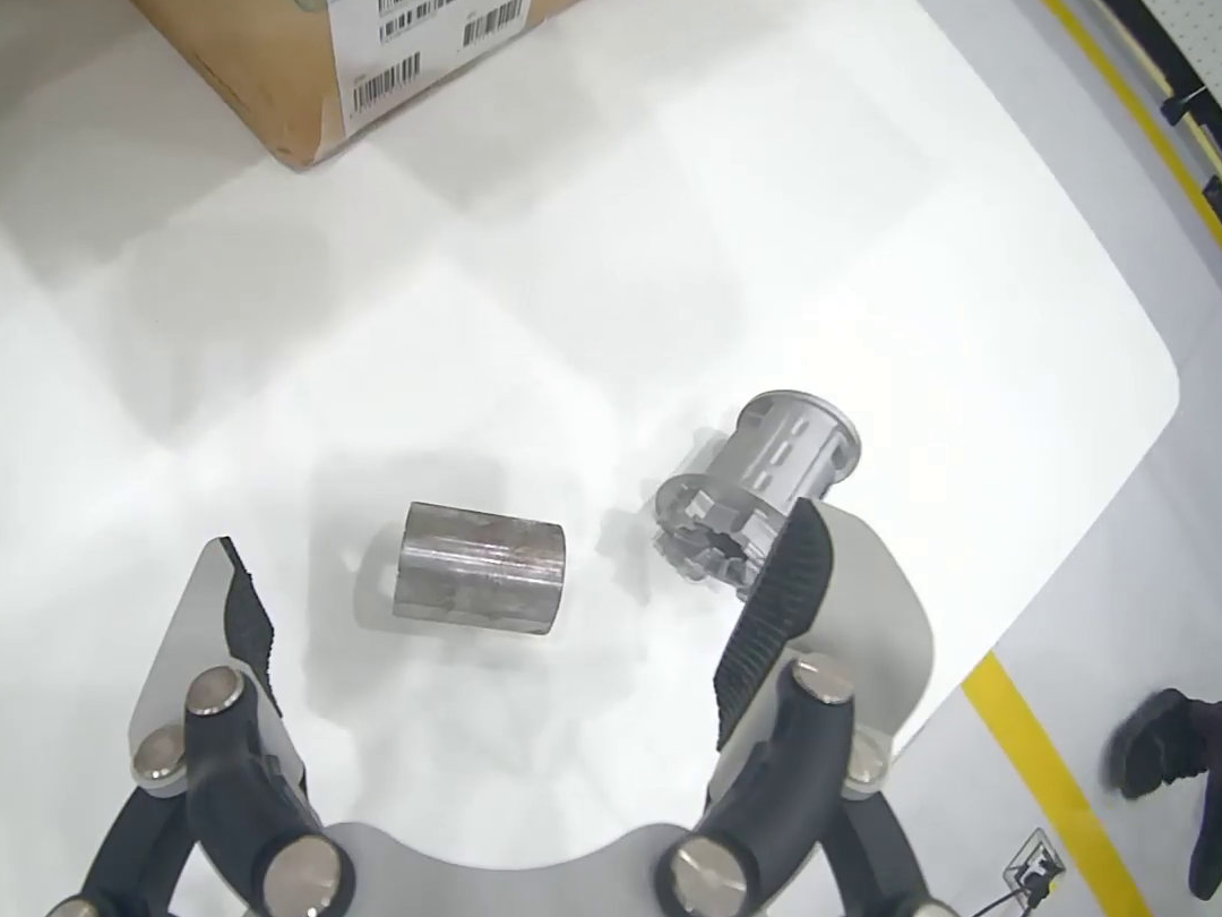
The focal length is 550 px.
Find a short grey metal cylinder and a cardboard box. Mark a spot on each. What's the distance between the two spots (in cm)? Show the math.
Short grey metal cylinder: pixel (464, 568), depth ≈ 16.6 cm
Cardboard box: pixel (318, 8), depth ≈ 15.5 cm
Difference in the image plane ≈ 17.4 cm
Depth difference = 16.6 - 15.5 = 1.1 cm
Distance = √(difference in the image plane² + depth difference²) = √(17.4² + 1.1²) = 17.4 cm
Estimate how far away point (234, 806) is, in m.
0.066
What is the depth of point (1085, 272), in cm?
28.8
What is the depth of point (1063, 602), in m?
0.999
